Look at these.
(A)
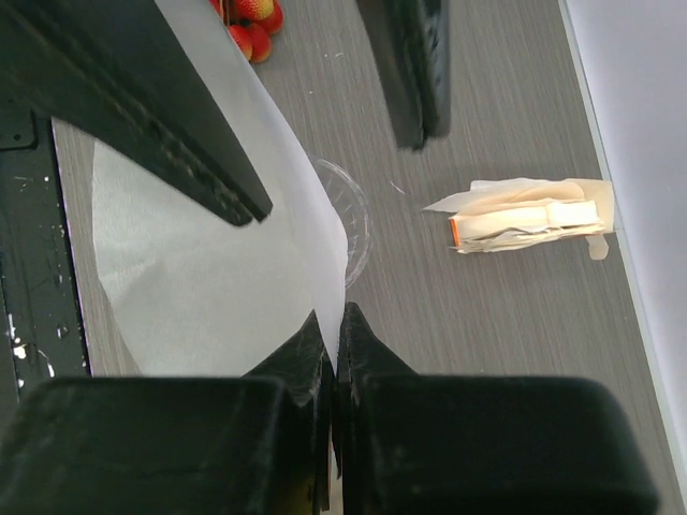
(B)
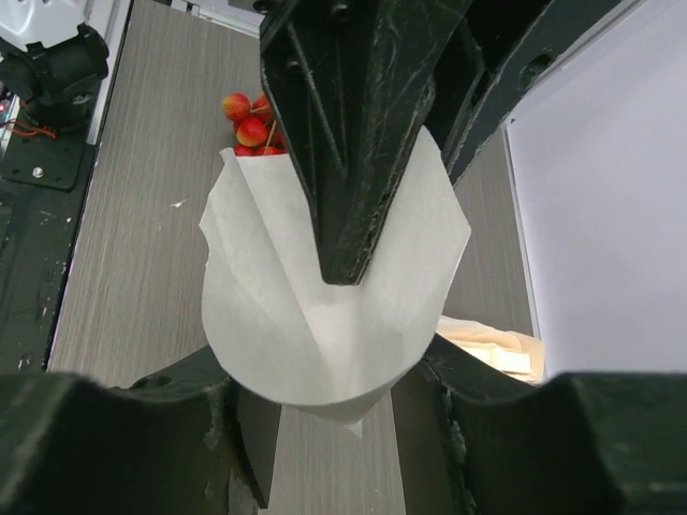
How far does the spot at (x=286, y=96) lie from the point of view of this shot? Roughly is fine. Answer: I'd estimate 11 cm.
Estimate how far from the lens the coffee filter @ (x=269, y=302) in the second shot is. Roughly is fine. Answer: 9 cm from the camera.
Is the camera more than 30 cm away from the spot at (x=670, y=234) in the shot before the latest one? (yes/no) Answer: Yes.
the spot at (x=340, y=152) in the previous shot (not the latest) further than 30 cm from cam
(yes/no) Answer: Yes.
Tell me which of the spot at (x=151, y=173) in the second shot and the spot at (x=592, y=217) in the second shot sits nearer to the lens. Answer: The spot at (x=151, y=173) in the second shot, it seems.
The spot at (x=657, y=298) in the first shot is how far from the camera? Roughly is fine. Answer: Estimated at 60 cm.
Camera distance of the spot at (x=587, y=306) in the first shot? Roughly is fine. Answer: 59 cm from the camera.
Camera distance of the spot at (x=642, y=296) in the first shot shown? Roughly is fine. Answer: About 61 cm.
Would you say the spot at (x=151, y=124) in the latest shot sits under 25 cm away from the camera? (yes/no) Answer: No.
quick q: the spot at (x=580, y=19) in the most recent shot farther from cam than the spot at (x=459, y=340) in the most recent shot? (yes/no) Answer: No.
